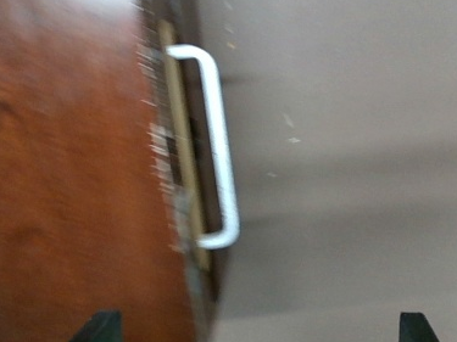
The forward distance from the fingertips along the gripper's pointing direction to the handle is 22 cm.
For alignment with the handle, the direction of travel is left.
